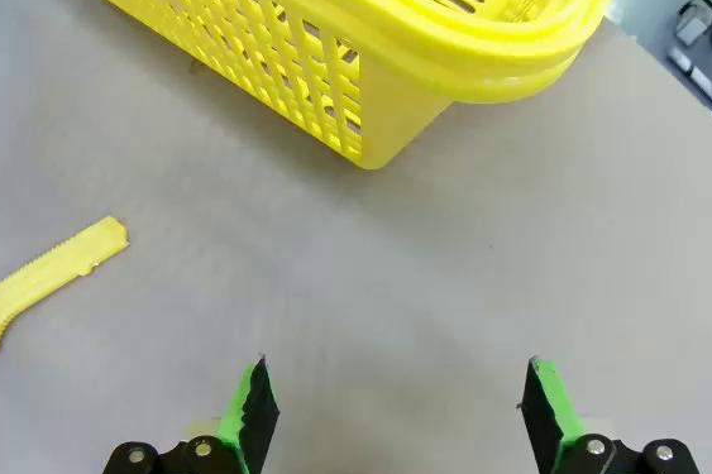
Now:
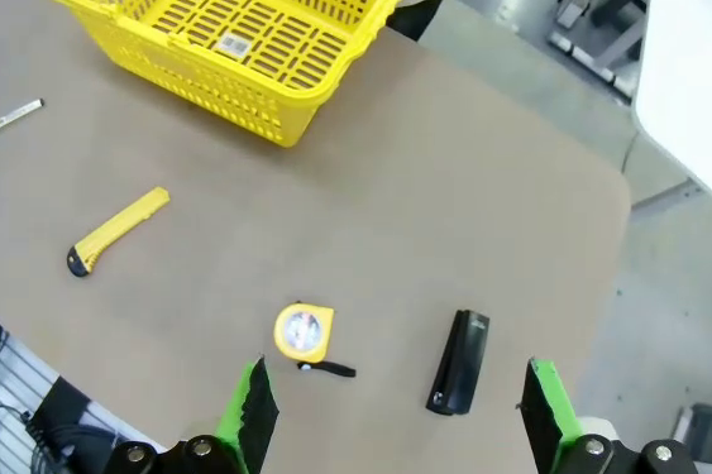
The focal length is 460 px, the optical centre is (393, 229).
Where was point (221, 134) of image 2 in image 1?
[242, 125]
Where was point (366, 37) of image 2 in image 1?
out of view
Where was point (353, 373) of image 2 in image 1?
out of view
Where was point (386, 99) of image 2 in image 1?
[559, 101]
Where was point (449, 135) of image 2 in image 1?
[654, 185]
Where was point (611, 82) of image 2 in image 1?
out of view
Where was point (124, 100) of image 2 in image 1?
[88, 47]
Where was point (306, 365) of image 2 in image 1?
out of view
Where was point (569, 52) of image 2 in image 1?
[688, 72]
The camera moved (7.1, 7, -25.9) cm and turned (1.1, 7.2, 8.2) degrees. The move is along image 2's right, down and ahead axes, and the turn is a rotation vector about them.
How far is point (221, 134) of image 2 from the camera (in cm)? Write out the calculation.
Same point in image 1: (242, 125)
Lens distortion: too large to triangulate
Depth ≈ 50.6 cm
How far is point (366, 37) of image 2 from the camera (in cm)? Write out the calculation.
Same point in image 1: out of view, so can't triangulate
Depth ≈ 35.8 cm
